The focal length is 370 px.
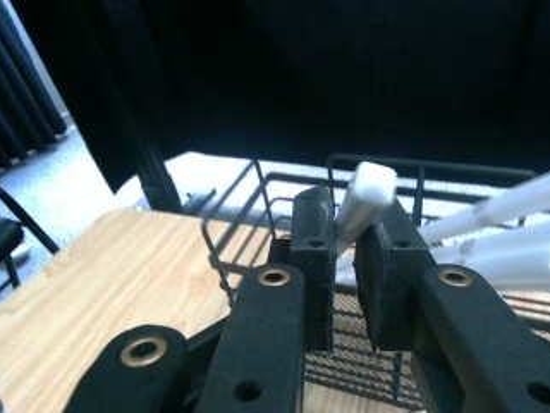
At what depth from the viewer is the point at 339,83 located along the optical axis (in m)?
1.090

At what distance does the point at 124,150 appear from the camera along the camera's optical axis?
135.7 cm

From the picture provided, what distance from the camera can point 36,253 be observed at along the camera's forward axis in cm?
146.6

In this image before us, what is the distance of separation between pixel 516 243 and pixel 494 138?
1114mm

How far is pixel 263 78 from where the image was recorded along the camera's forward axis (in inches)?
46.70

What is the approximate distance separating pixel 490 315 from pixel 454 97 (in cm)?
107.2

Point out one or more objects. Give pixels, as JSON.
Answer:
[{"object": "smooth white ceramic spoon handle", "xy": [365, 202]}]

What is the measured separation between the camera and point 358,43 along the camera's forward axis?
3.286ft

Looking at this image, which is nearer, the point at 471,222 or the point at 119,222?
the point at 471,222

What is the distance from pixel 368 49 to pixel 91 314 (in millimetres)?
934

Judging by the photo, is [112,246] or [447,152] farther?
[447,152]

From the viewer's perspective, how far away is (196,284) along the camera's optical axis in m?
0.359

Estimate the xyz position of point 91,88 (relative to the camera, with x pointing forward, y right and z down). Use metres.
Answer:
(1.203, -0.562, -0.364)

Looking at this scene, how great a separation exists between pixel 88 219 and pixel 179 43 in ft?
2.630

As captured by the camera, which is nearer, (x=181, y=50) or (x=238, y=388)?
(x=238, y=388)

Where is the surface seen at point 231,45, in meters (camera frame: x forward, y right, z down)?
(1.162, -0.132, -0.494)

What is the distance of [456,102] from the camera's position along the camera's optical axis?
0.983m

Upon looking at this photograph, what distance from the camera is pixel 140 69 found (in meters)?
1.272
